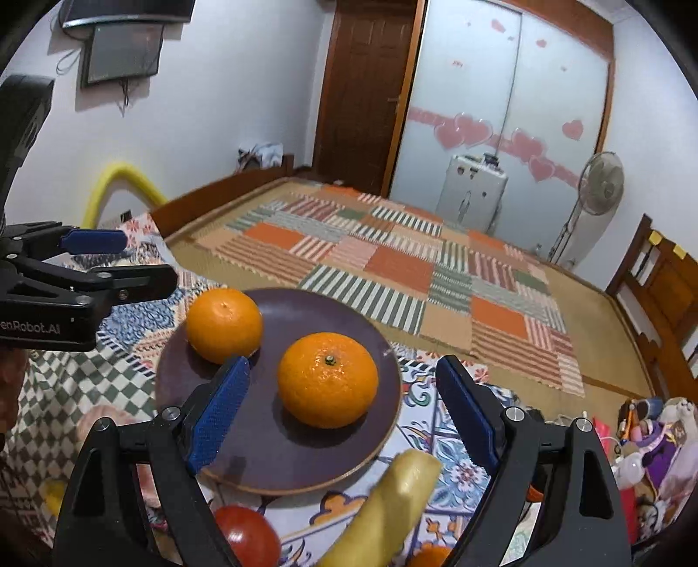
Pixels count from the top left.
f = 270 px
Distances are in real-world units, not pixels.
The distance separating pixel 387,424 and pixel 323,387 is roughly 59 mm.
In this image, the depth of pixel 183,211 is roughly 735 mm.
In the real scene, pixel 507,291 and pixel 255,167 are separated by 1710 mm, point to point.
